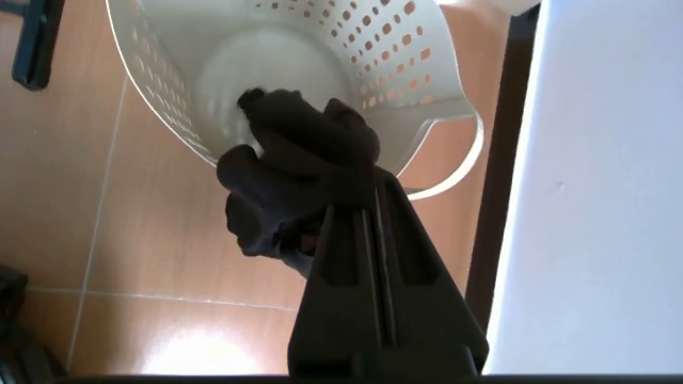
**Determine the distance from the surface at (590, 293) to the surface at (67, 30).**
103.9 cm

**Give an estimate of the distance between the surface at (176, 111) and the surface at (82, 336).**
46.5 cm

**Depth of the surface at (82, 336) from the viewer?**
61.8 cm

**Need depth of the surface at (254, 294) from the camera.**
69.7 cm

**Depth estimate for the surface at (67, 30), please.**
61.1 cm

